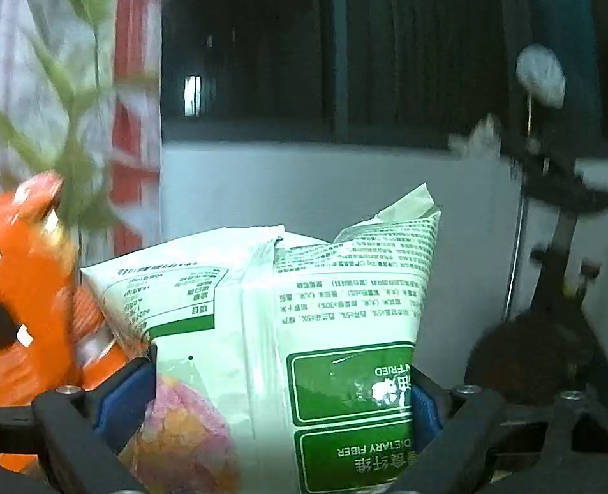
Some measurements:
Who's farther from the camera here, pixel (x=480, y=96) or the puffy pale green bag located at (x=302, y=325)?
pixel (x=480, y=96)
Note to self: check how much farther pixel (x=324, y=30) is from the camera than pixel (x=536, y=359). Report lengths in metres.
approx. 0.272 metres
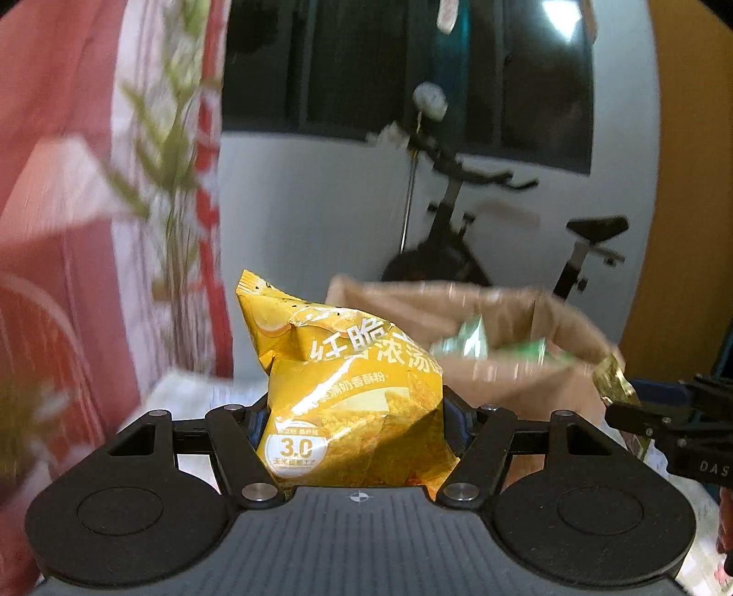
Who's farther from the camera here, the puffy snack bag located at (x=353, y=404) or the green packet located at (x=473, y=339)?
the green packet
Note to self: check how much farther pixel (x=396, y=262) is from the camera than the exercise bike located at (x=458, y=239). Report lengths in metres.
approx. 0.235 metres
